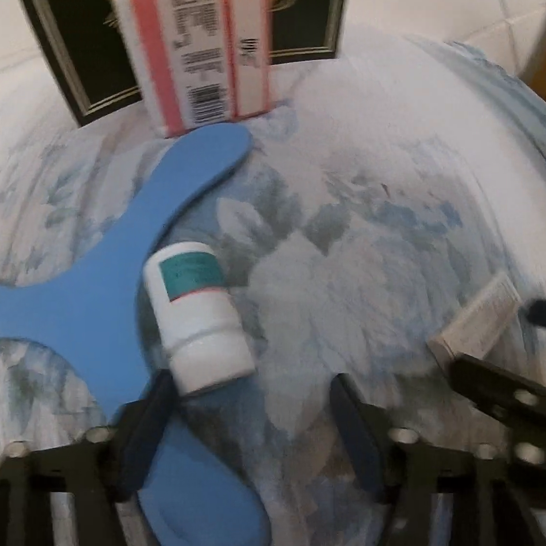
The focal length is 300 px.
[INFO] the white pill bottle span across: 34 mm
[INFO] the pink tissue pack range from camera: 123 mm
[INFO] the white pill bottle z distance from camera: 116 mm
